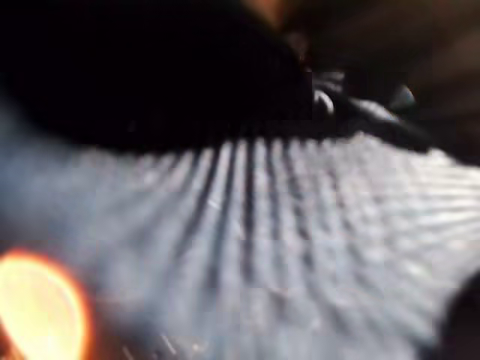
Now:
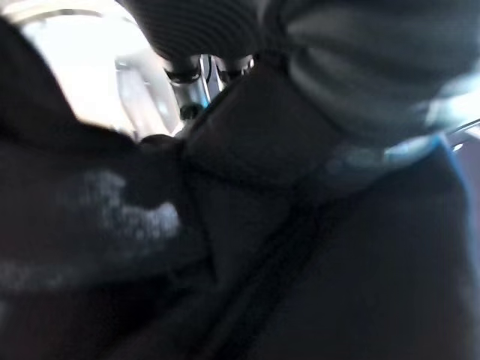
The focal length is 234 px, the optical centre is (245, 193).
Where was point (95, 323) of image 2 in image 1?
out of view
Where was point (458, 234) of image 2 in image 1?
out of view
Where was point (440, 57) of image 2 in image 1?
out of view
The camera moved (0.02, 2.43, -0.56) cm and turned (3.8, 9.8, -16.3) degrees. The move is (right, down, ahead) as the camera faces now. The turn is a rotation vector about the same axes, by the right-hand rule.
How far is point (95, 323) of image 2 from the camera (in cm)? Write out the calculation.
In image 1: out of view, so can't triangulate
Depth by eye ≈ 6.3 cm
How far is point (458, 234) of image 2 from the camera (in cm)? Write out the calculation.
In image 1: out of view, so can't triangulate
Depth by eye ≈ 6.9 cm
